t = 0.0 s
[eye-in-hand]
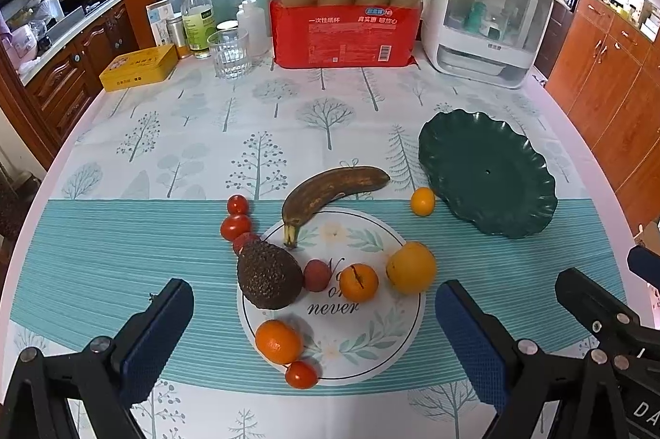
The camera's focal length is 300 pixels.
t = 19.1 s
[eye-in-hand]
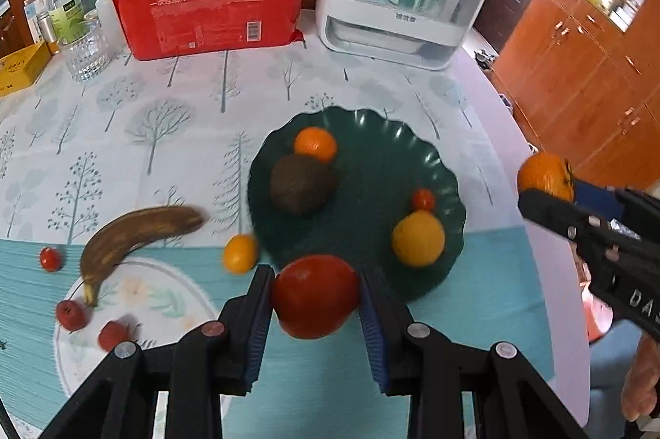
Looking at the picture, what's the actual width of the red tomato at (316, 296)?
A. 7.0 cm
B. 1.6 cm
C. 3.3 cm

C

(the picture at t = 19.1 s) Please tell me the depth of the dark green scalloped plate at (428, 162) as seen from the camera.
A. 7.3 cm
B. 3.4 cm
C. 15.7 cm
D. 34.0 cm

D

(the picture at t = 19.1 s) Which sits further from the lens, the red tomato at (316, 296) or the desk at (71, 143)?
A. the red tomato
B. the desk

B

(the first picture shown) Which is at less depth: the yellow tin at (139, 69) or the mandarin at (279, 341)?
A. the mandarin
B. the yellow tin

A

